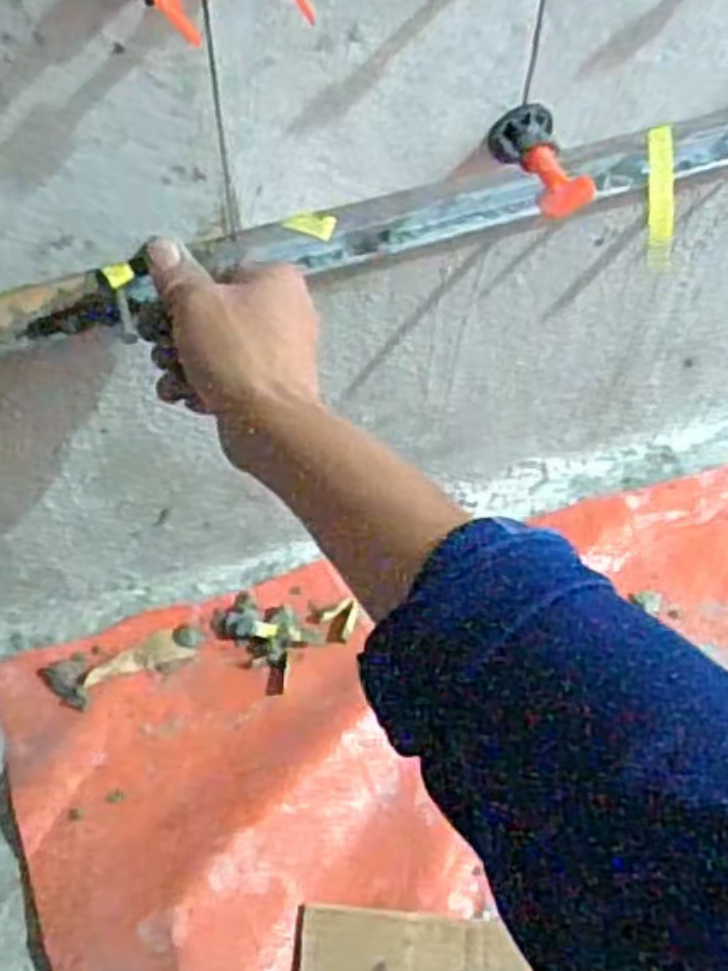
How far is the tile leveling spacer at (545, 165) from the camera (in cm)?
47.6
